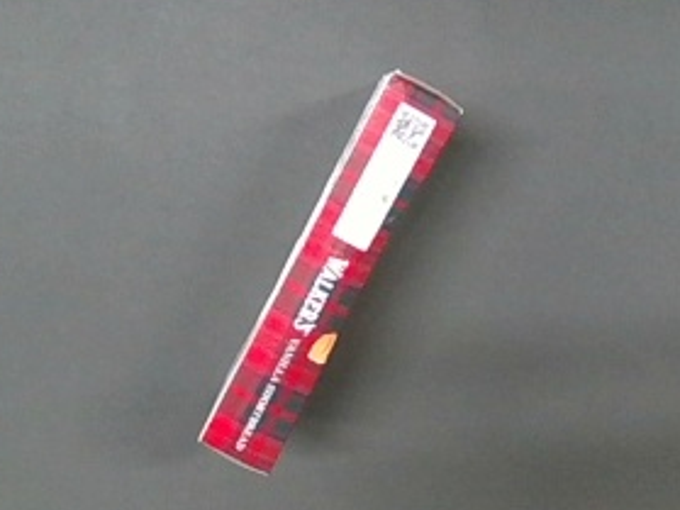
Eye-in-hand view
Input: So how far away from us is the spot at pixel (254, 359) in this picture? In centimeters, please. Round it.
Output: 49 cm
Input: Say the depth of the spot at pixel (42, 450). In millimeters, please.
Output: 581 mm
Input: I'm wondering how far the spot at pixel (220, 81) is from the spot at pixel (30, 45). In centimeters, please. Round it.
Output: 11 cm
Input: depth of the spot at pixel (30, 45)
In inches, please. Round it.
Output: 22 in
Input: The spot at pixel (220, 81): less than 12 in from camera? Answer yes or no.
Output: no
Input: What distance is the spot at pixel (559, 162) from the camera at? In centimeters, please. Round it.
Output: 56 cm
